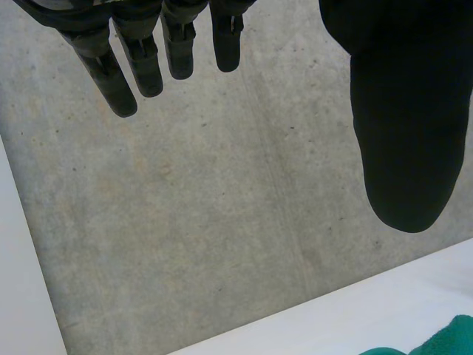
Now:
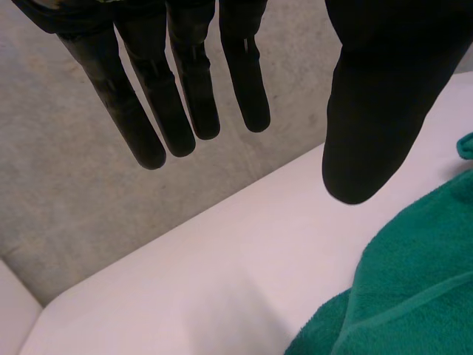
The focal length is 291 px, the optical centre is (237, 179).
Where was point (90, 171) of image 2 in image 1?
[158, 263]
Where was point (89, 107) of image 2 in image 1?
[172, 206]
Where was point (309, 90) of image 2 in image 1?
[375, 216]
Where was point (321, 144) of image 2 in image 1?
[384, 272]
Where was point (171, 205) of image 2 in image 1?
[223, 309]
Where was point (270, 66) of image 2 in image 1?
[340, 190]
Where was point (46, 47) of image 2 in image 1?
[151, 154]
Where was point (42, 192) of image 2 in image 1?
[112, 275]
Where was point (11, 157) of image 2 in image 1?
[97, 239]
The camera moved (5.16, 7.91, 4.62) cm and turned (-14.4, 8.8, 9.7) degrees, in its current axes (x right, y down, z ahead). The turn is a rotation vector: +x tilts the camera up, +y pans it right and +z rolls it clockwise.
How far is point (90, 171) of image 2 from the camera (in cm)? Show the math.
Same point in image 1: (158, 263)
Lens distortion: small
With the camera's turn undone = (158, 263) rotated by (14.4, -8.8, -9.7) degrees = (122, 206)
Shift in y = 206 - 171 = 35 px
Pixels from centre = 206 - 179 = 27 px
Depth = (focal length × move down - pixels from centre × move ahead) / shift = (291 × 7.91 - 27 × 4.62) / 35 = (2301.81 - 124.74) / 35 = 2177.07 / 35 = 62.2 cm
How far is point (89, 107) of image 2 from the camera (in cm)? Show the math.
Same point in image 1: (172, 206)
Lens distortion: small
With the camera's turn undone = (172, 206) rotated by (14.4, -8.8, -9.7) degrees = (122, 147)
Shift in y = 147 - 107 = 40 px
Pixels from centre = 147 - 179 = -32 px
Depth = (focal length × move down - pixels from centre × move ahead) / shift = (291 × 7.91 - (-32) × 4.62) / 40 = (2301.81 - (-147.84)) / 40 = 2449.65 / 40 = 61.2 cm
